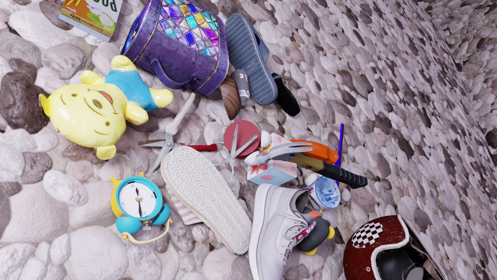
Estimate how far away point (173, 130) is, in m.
0.745
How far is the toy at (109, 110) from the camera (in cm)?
64.7
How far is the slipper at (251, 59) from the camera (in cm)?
98.9
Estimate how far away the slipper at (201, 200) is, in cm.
71.5
